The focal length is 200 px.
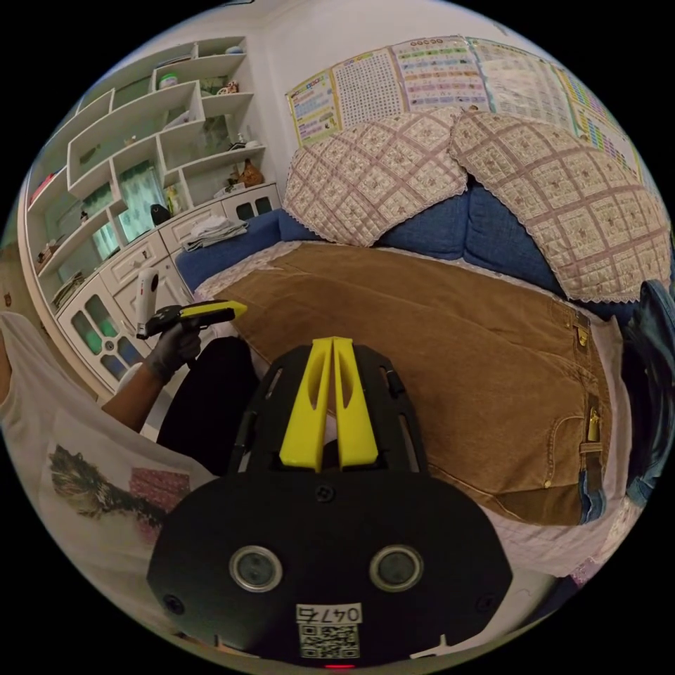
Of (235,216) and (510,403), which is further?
(235,216)

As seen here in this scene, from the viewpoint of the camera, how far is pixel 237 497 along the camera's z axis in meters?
0.041

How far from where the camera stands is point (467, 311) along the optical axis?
1.345 feet

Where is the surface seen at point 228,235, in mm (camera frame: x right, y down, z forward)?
(-695, -666, 1014)

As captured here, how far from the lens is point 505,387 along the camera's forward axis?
0.259 metres

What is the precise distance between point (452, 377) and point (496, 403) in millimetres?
87

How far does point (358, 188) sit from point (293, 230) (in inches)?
20.54

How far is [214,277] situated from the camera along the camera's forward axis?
104.5cm

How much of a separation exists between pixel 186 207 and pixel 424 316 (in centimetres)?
180.9

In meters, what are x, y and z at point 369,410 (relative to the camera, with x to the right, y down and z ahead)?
(0.012, 0.027, 0.076)

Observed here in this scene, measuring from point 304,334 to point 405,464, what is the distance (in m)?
0.429

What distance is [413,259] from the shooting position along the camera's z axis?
668 mm

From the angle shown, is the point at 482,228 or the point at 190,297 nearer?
the point at 482,228

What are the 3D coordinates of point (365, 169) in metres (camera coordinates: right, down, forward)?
(0.115, -0.773, 0.678)

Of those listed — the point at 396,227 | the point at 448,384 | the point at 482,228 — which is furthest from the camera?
the point at 396,227

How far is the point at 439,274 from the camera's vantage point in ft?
1.854

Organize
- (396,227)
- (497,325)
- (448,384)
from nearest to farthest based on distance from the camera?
1. (448,384)
2. (497,325)
3. (396,227)

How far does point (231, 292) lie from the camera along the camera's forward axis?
771mm

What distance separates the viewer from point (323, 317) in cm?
49.5

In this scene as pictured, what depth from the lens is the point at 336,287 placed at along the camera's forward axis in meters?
0.578

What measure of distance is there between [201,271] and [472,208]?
143.1 cm

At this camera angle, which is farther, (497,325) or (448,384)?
(497,325)

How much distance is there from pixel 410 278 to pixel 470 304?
7.94 inches
